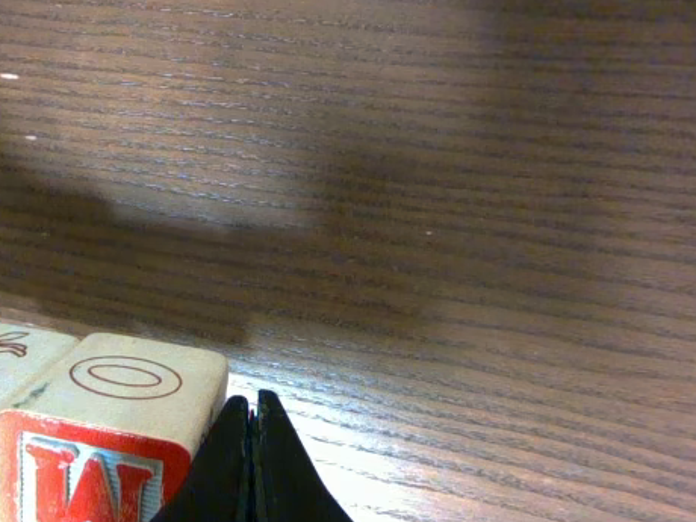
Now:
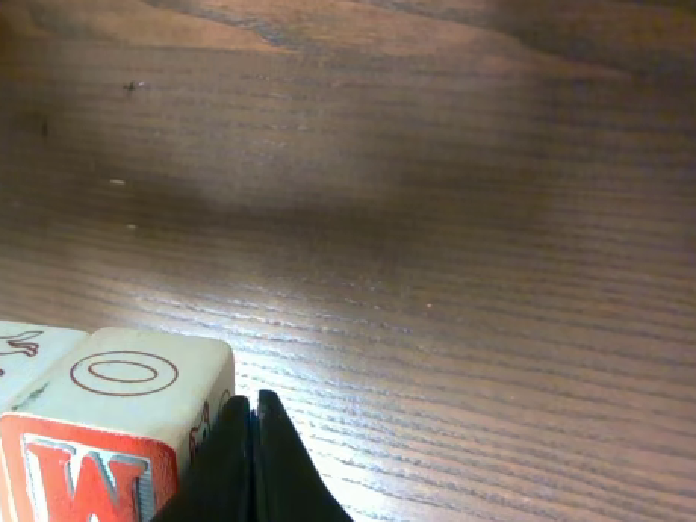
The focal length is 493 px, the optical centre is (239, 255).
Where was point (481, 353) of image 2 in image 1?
[498, 295]
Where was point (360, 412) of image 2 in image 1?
[337, 375]
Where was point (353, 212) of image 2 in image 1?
[327, 107]
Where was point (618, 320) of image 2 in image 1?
[685, 246]
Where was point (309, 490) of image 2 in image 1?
on the gripper
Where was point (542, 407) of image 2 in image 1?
[575, 364]
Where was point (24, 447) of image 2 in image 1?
moved
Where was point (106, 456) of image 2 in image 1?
moved
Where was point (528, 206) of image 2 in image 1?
[570, 91]
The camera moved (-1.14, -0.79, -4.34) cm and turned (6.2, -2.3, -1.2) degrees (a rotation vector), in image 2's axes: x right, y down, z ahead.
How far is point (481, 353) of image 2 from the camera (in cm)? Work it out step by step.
Same point in image 1: (498, 295)
Lens distortion: small
Corrected for the turn = (498, 295) rotated by (-6.2, 2.3, 1.2) degrees = (527, 357)
Parallax in x = 527 - 481 = 46 px
Pixels from centre = 527 - 239 = 288 px
Depth = (focal length * move right - pixels from centre * move ahead) / parallax = (493 * (-1.14) - 288 * (-4.34)) / 46 = (-562.02 - (-1249.92)) / 46 = 687.9 / 46 = 15.0 cm
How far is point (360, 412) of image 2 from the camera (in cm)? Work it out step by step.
Same point in image 1: (337, 375)
Lens distortion: small
Corrected for the turn = (337, 375) rotated by (-6.2, 2.3, 1.2) degrees = (358, 437)
Parallax in y = 437 - 412 = 25 px
Pixels from centre = 437 - 255 = 182 px
Depth = (focal length * move down - pixels from centre * move ahead) / parallax = (493 * (-0.79) - 182 * (-4.34)) / 25 = (-389.47 - (-789.88)) / 25 = 400.41 / 25 = 16.0 cm
